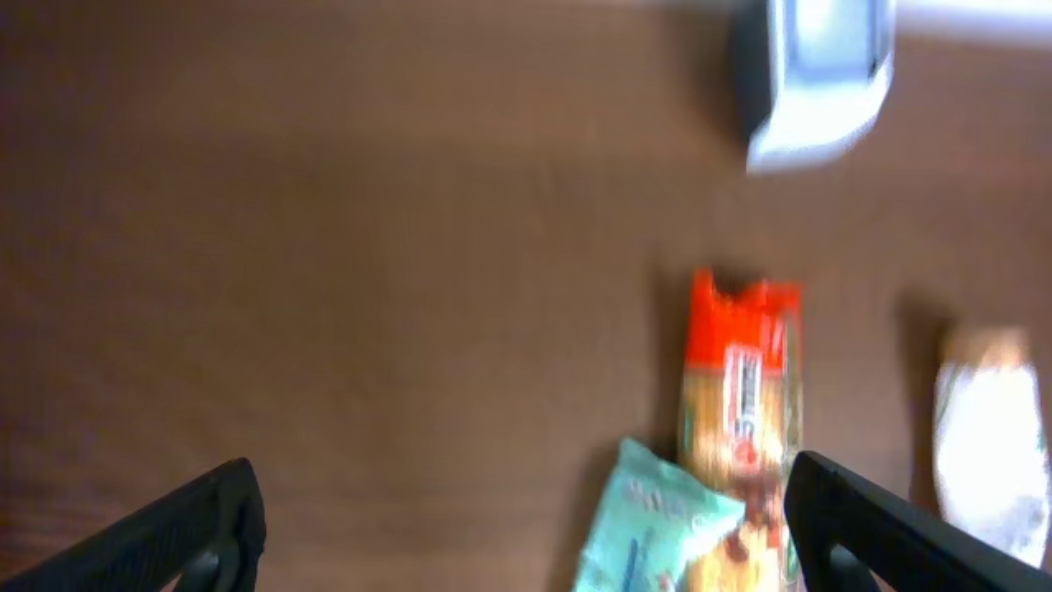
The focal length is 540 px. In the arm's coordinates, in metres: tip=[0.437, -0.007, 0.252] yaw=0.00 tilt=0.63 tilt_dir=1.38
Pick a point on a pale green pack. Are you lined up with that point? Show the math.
Pale green pack: at (663, 523)
Going straight down, the gripper lands at: (470, 409)
Gap right in the image ≈ 0.117 m
Gap up in the image ≈ -0.065 m
Image right, in the arm's axes = (cos(yaw), sin(yaw)) = (cos(0.00), sin(0.00)) = (1.000, 0.000)
Image up, in the arm's axes = (-sin(yaw), cos(yaw)) = (0.000, 1.000)
Move = gap right · image right + gap up · image up = 0.117 · (1.000, 0.000) + (-0.065) · (0.000, 1.000) = (0.117, -0.065) m
New position = tip + move = (0.437, -0.007) + (0.117, -0.065) = (0.554, -0.072) m
Distance to move = √(0.117² + (-0.065)²) = 0.134 m
Lined up (within 0.02 m)? 0.134 ≥ 0.02, so no
